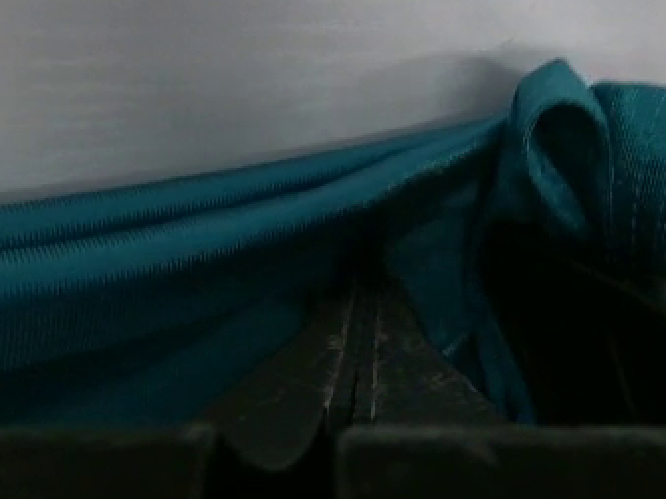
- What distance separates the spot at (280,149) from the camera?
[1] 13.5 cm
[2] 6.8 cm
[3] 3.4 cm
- [1]
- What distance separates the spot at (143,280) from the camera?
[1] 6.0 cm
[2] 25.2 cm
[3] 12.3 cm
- [3]
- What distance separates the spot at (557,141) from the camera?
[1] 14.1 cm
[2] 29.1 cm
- [1]
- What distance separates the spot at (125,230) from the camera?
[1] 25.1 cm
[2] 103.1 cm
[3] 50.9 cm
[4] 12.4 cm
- [4]
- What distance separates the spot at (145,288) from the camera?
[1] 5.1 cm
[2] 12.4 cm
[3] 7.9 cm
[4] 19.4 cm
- [2]
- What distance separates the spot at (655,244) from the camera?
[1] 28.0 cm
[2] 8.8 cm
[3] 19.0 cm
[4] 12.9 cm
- [4]
